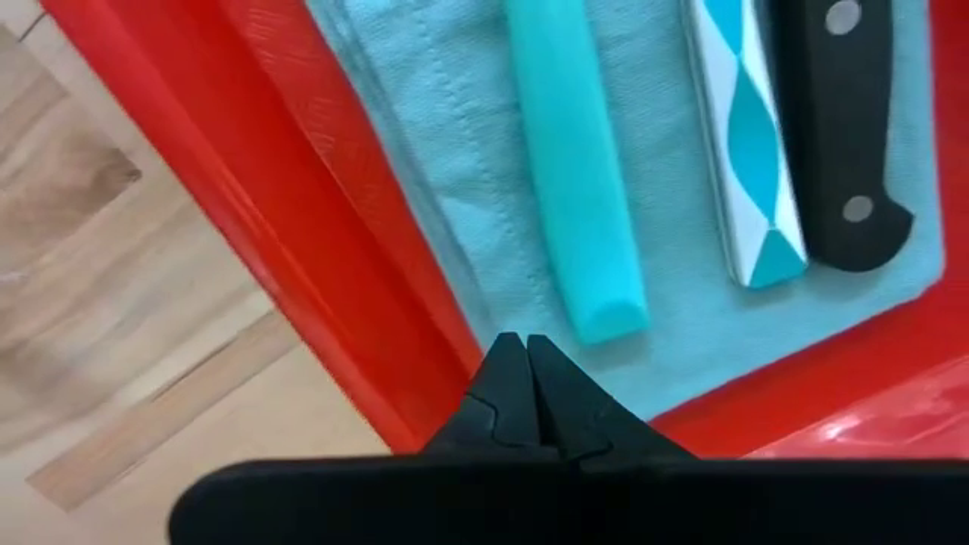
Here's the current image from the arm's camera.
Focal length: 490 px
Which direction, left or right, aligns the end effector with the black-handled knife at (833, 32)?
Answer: Right, I think.
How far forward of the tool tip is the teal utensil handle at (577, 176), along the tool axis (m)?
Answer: Roughly 0.013 m ahead of the tips.
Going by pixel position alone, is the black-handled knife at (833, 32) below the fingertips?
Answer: No.
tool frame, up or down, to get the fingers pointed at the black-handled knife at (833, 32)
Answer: The gripper should go up.
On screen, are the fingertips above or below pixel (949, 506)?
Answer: In the photo, the fingertips are above pixel (949, 506).
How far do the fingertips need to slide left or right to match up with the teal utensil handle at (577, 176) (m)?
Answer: Approximately 0.010 m right.
